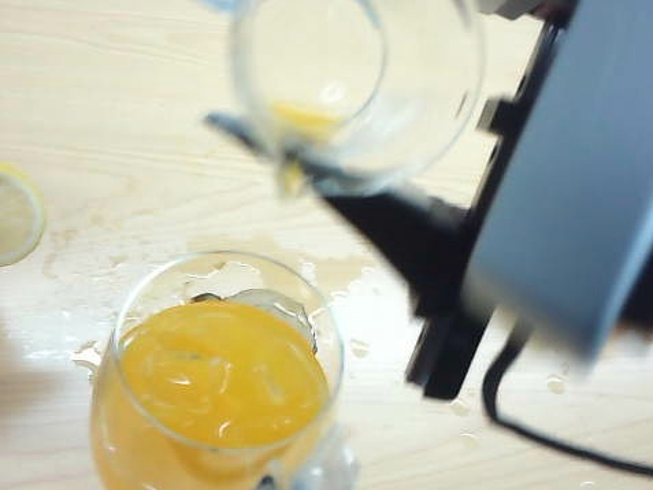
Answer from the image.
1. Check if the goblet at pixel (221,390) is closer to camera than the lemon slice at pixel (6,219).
Yes
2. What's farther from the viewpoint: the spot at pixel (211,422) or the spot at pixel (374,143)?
The spot at pixel (211,422)
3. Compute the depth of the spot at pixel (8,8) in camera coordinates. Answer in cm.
54.3cm
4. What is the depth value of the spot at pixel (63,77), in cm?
50.9cm
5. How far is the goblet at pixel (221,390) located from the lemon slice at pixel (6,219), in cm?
17.0cm
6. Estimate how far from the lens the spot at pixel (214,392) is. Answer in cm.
19.9cm
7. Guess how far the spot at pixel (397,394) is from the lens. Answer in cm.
40.7cm
